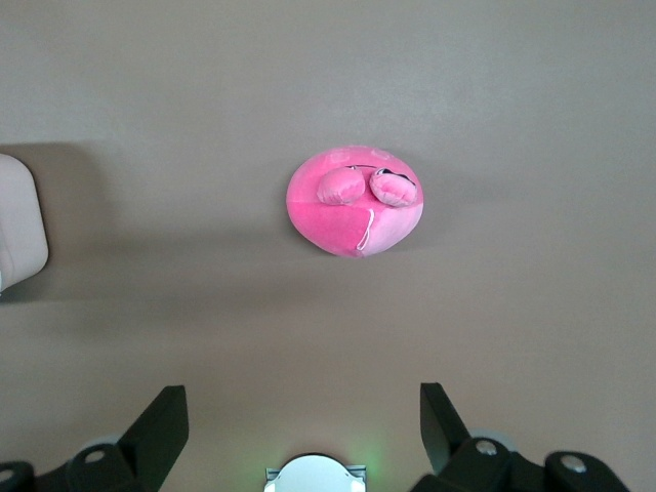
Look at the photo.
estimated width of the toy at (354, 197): 18 centimetres.
